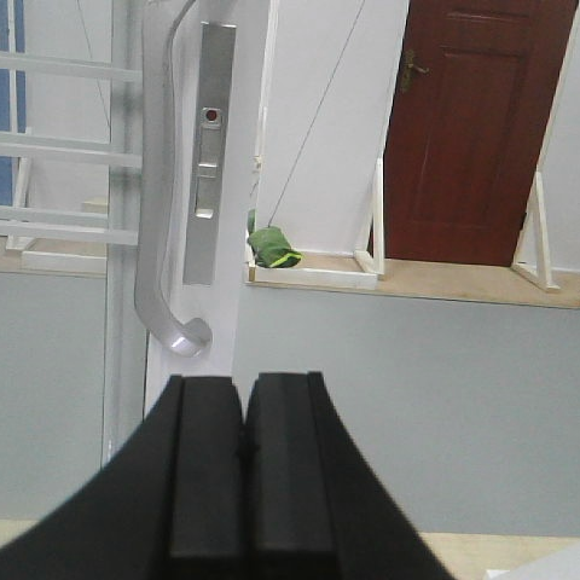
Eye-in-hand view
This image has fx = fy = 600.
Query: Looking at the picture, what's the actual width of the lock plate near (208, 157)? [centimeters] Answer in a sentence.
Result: Width-wise, the lock plate near (208, 157) comes in at 2.5 centimeters.
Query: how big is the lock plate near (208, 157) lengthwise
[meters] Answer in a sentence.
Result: Measured end to end, the lock plate near (208, 157) is approximately 0.216 meters.
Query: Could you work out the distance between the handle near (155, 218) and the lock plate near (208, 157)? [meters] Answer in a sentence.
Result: The estimated distance from the lock plate near (208, 157) to the handle near (155, 218) is 0.070 meters.
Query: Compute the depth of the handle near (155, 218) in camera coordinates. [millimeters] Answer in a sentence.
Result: From where the picture was taken, the handle near (155, 218) is about 474 millimeters away.
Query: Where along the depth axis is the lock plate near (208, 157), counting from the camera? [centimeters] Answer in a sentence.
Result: In camera coordinates, the lock plate near (208, 157) has a depth of 49.7 centimeters.
